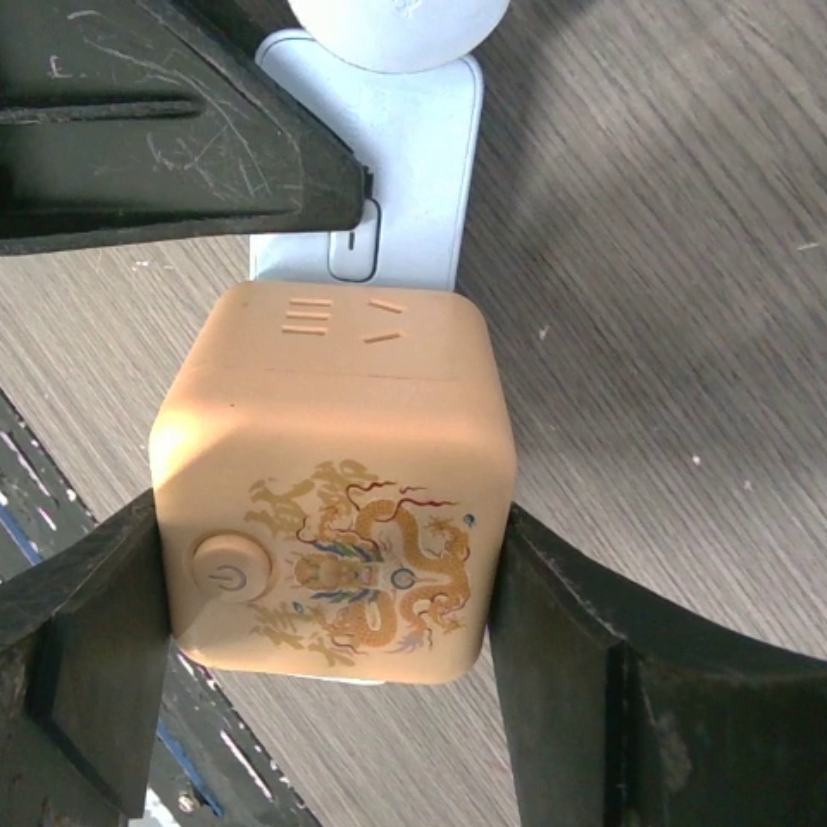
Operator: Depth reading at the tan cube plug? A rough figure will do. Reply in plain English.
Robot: The tan cube plug has a depth from the camera of 0.11 m.
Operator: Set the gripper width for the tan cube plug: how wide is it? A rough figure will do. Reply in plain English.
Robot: Side to side, the width of the tan cube plug is about 0.05 m.
